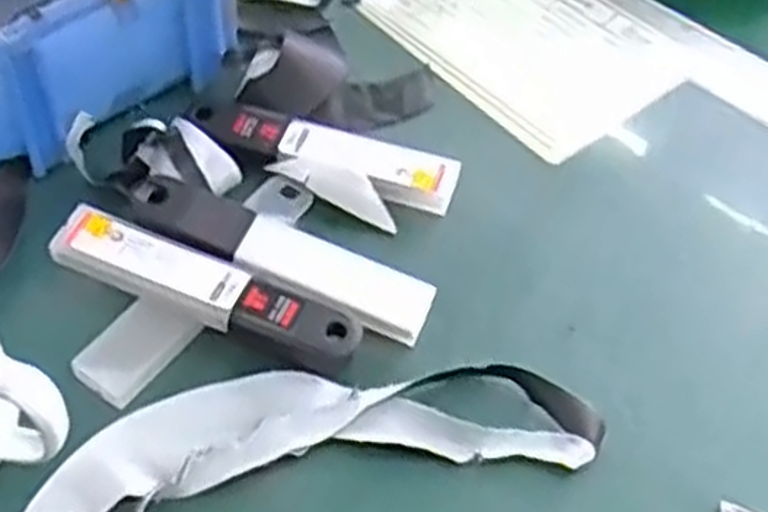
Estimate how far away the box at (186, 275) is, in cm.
40.4
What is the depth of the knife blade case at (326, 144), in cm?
46.2
